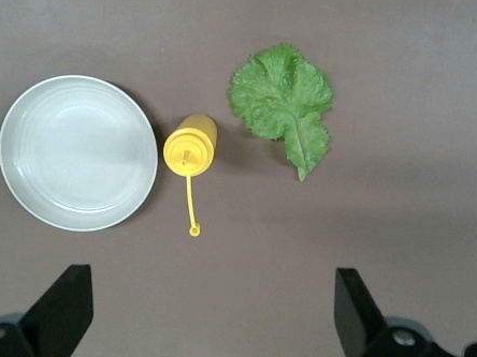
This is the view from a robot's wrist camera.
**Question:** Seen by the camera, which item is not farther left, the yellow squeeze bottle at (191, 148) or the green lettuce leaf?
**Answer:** The green lettuce leaf

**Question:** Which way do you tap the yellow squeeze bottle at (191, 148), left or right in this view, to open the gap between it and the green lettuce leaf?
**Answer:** Left

